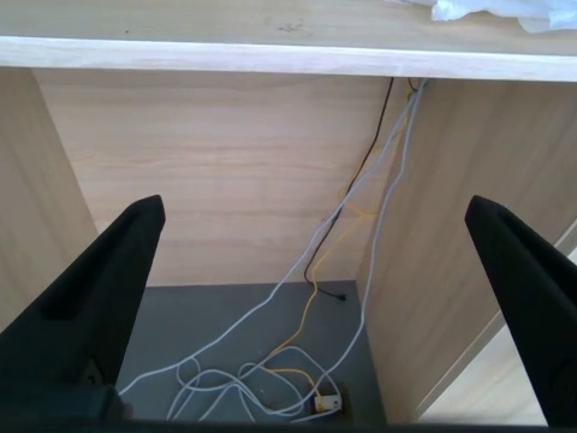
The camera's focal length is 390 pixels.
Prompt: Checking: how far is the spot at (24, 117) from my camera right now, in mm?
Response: Around 640 mm.

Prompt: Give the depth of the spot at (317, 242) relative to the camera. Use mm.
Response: That's 1033 mm.

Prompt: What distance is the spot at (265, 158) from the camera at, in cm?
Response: Close to 83.6 cm.

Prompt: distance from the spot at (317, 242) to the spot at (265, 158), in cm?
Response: I'd say 30.1 cm.

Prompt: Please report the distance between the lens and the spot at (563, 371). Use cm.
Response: Estimated at 8.6 cm.

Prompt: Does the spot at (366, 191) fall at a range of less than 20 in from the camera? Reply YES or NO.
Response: NO

